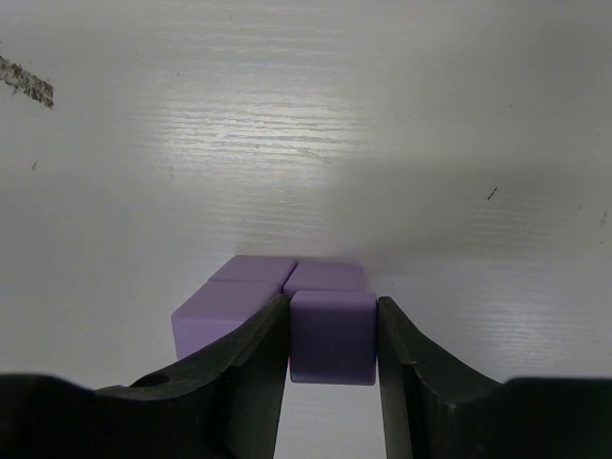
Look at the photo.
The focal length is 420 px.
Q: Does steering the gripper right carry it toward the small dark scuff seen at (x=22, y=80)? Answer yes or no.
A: No.
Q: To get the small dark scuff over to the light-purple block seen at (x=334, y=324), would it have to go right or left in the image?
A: Right.
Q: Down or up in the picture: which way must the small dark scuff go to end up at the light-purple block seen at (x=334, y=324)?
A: Down.
